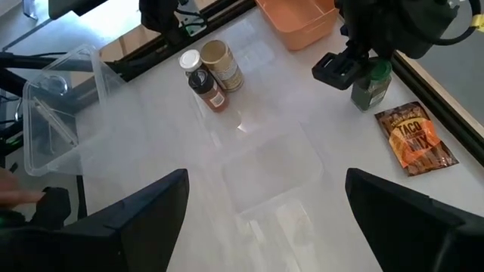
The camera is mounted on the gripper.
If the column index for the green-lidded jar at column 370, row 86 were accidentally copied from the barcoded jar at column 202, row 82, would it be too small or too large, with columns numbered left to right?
Too small.
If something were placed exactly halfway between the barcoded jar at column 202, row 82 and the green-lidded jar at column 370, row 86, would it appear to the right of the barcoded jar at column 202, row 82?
Yes.
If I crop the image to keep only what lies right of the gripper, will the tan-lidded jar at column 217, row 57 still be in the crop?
No.
